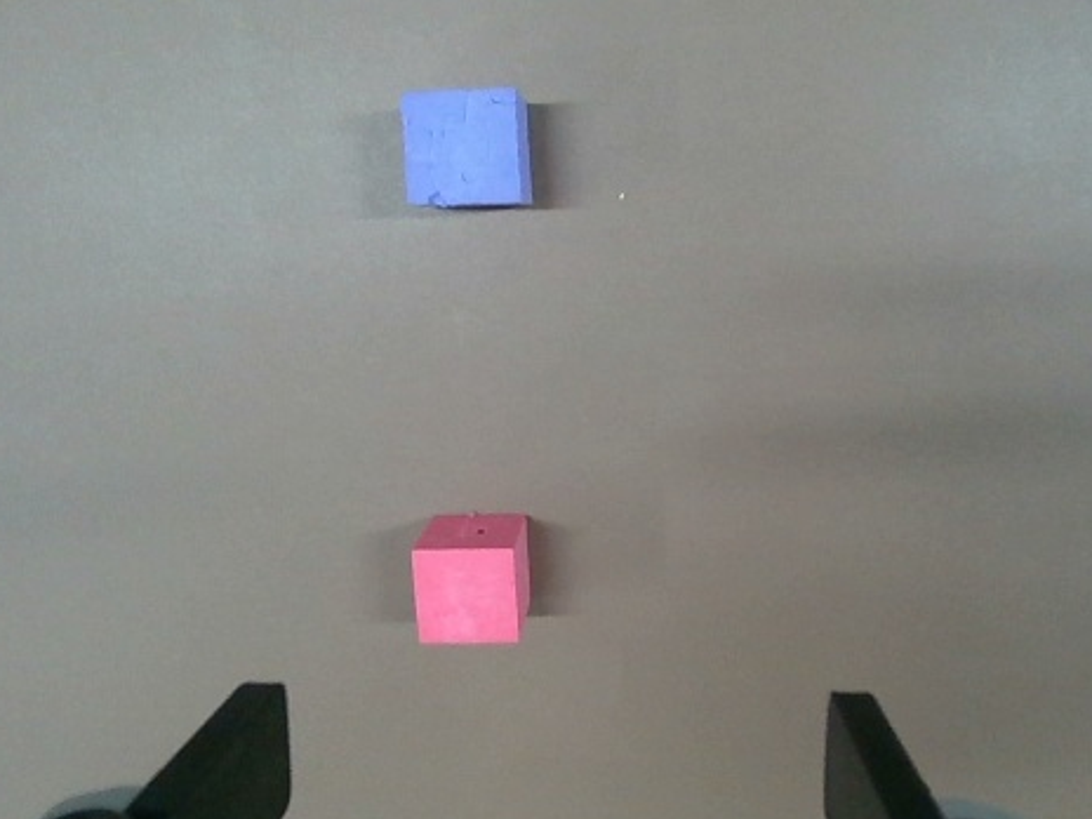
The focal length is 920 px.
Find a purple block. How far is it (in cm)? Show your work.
Location: (464, 135)
Edges: (406, 151), (529, 146)
Size in the image = √((529 - 406)² + (151 - 146)²) = 123 px
Actual size ≈ 6.5 cm
Distance from the camera = focal length × actual size / size in the image = 920 × 6.5 / 123 = 48.6 cm
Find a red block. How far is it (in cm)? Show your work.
Location: (471, 566)
Edges: (470, 516), (470, 643)
Size in the image = 643 - 516 = 127 px
Actual size ≈ 7.7 cm
Distance from the camera = focal length × actual size / size in the image = 920 × 7.7 / 127 = 55.8 cm
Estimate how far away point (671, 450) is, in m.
0.57
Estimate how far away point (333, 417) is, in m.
0.57
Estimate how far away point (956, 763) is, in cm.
61.0
